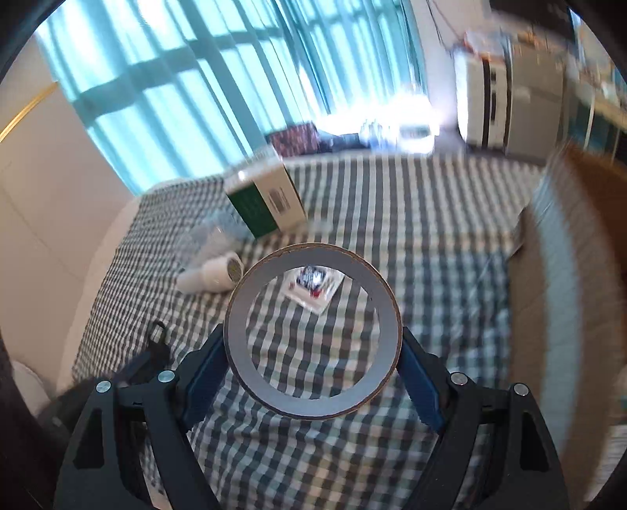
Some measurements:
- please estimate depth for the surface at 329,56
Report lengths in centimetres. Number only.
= 129.3
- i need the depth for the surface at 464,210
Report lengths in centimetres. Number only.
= 23.8
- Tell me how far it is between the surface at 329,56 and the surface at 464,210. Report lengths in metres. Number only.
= 1.799
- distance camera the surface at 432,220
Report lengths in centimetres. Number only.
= 24.6
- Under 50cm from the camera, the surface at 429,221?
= Yes.
